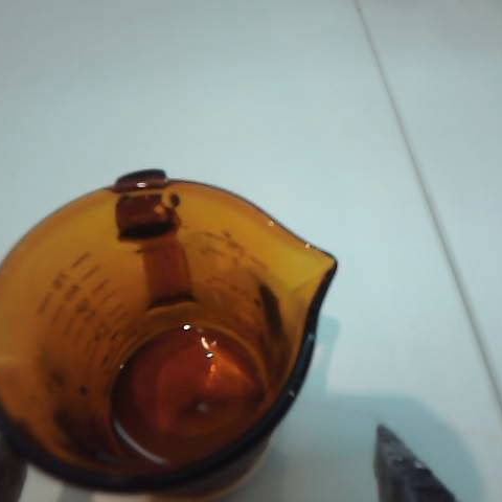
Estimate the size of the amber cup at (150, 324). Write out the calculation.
True size ≈ 6.0 cm
Opposite edges: (60, 477), (230, 192)
Apparent size = √((230 - 60)² + (477 - 192)²) = 332 px
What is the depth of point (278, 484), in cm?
12.4
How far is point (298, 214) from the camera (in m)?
0.171
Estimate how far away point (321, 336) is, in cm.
14.6
